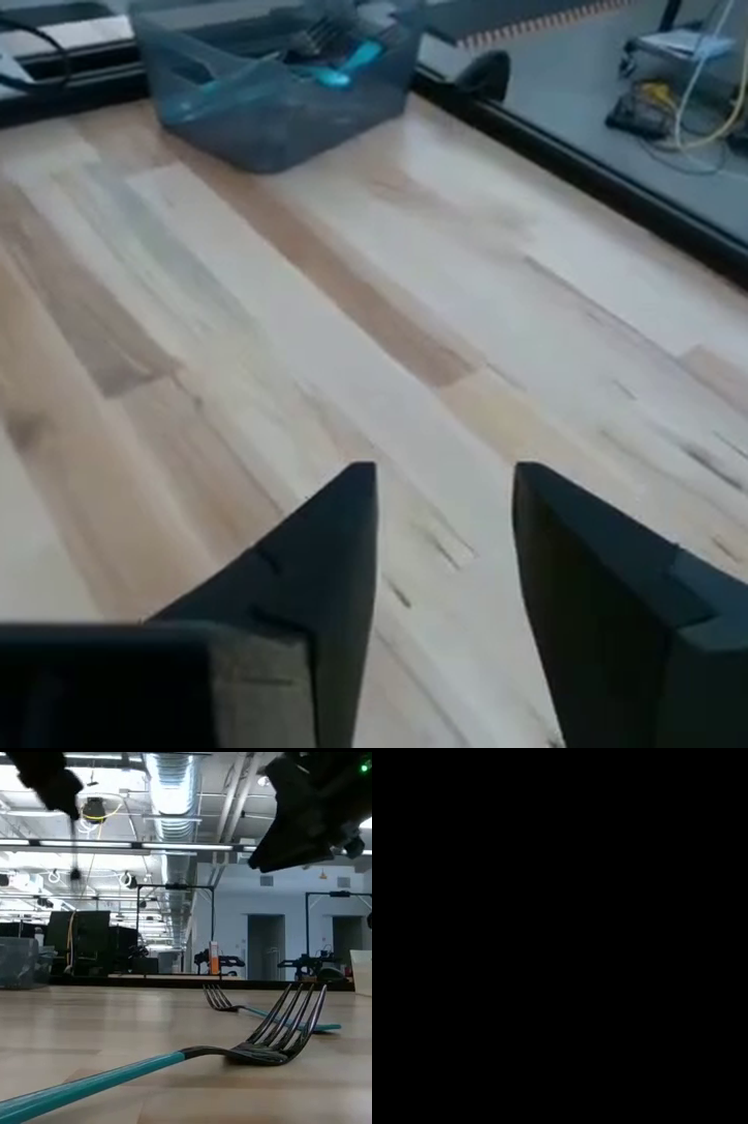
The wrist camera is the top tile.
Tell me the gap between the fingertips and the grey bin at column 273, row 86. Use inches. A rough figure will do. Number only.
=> 15
